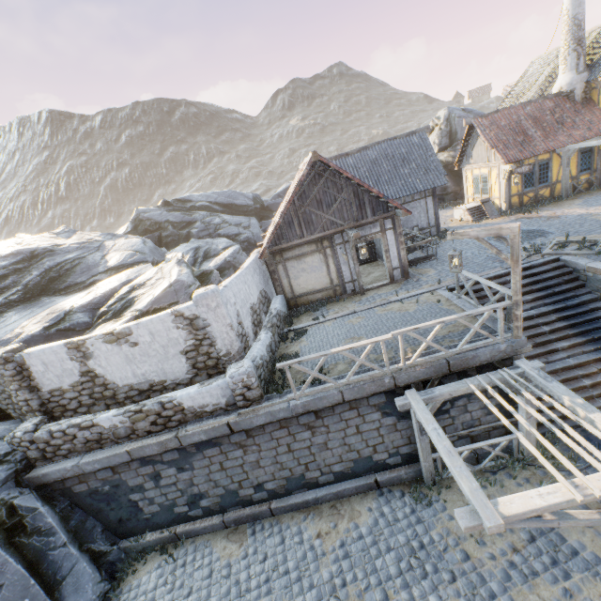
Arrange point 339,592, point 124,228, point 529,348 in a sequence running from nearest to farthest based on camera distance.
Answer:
point 339,592
point 529,348
point 124,228

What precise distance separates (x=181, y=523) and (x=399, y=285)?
1151 cm

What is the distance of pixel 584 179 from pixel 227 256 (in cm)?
2226

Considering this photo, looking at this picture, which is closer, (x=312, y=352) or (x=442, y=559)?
(x=442, y=559)

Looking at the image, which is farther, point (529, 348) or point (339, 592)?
point (529, 348)

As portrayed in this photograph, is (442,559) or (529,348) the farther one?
(529,348)

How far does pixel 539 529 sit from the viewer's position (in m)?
6.77

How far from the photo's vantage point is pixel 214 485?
28.5ft

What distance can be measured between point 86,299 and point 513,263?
666 inches

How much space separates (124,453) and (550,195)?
2453 centimetres

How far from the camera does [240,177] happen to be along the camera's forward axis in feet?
247

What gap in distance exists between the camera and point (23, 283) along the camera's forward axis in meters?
16.3

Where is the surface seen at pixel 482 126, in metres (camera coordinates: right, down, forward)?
(10.87, -10.43, 17.98)

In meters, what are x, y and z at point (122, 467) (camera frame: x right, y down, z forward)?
(-5.05, 4.73, 8.53)

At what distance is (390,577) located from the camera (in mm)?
6738

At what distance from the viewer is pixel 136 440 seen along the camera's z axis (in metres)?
8.38

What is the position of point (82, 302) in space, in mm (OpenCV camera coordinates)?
(-10280, 111, 14148)

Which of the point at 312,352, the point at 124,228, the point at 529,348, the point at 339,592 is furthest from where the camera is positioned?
the point at 124,228

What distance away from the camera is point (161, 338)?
848cm

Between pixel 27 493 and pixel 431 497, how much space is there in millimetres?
10791

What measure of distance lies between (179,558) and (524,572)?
8.44 meters

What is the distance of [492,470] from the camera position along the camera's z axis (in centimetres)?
815

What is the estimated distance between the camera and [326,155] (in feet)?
247
